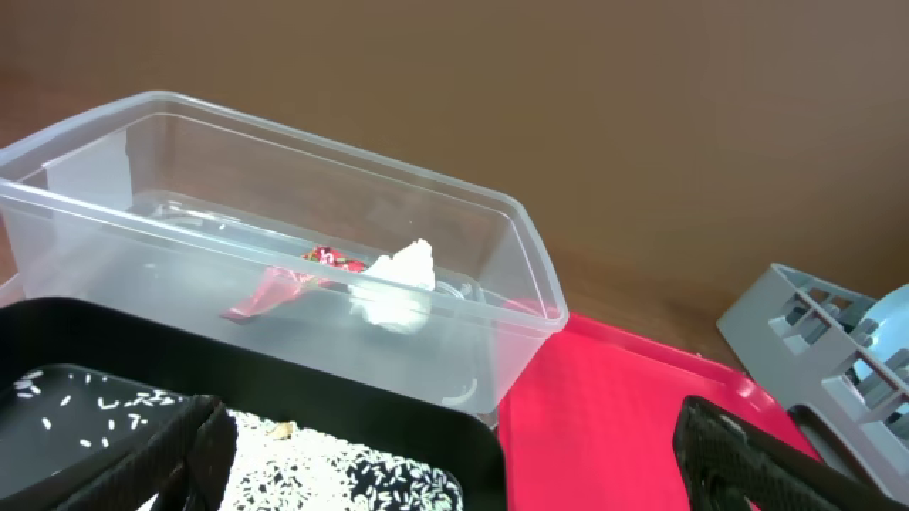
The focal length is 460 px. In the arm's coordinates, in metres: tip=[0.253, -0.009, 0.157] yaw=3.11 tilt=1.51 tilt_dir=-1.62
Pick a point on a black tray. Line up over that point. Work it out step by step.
Black tray: at (67, 335)
Where the gripper would land: below the image
Offset right in the image ≈ -0.171 m
Offset up in the image ≈ 0.127 m
Image right, in the arm's axes = (cos(yaw), sin(yaw)) = (cos(3.11), sin(3.11)) = (-1.000, 0.032)
Image up, in the arm's axes = (-sin(yaw), cos(yaw)) = (-0.032, -1.000)
Move = offset right × image right + offset up × image up = -0.171 × (-1.000, 0.032) + 0.127 × (-0.032, -1.000) = (0.167, -0.132) m
New position = tip + move = (0.253, -0.009) + (0.167, -0.132) = (0.420, -0.141) m
Length of the move = √(0.167² + (-0.132)²) = 0.213 m
Lined up to begin with (within 0.02 m)? 0.213 ≥ 0.02, so no
